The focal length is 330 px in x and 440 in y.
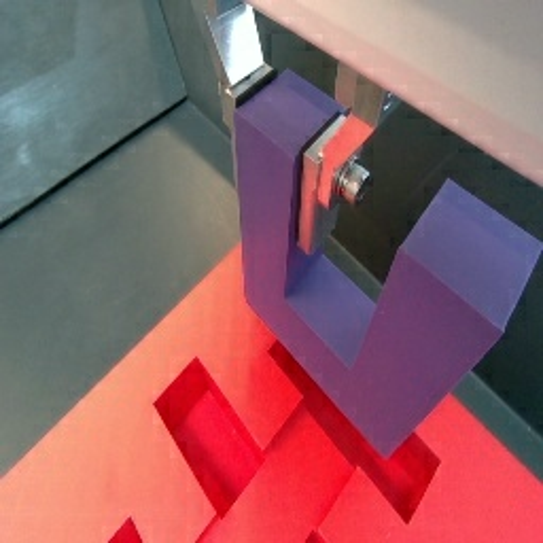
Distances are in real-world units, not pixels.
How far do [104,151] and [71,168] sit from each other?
0.128 ft

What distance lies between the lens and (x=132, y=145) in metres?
0.388

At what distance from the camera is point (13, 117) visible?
33.9 centimetres

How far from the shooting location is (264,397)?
7.91 inches

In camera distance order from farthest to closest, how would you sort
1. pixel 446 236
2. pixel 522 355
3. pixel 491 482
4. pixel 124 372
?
pixel 522 355, pixel 124 372, pixel 491 482, pixel 446 236

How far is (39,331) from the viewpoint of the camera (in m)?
0.284

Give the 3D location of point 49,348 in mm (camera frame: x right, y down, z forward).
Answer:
(-182, 49, 276)

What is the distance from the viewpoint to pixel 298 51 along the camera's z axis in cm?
28.6

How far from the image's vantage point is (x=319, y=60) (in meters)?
0.272

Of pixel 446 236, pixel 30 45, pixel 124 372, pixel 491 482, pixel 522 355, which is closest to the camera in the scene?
pixel 446 236

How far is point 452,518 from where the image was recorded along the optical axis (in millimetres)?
170

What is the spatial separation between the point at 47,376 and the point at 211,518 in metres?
0.178

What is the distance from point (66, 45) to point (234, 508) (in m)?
0.392

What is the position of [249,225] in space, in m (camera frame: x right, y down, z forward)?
(-0.008, -0.016, 0.159)

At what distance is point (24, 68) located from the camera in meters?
0.343

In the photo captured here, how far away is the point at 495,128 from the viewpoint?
6.1cm

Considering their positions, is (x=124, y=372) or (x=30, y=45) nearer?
(x=124, y=372)

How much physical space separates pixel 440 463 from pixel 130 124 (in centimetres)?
39.2

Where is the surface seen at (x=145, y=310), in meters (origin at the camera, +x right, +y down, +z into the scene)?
(-0.106, 0.026, 0.291)

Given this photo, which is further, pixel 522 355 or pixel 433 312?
pixel 522 355

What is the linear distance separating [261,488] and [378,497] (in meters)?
0.064

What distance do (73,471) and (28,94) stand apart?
31.0cm

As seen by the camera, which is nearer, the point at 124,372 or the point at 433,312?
the point at 433,312
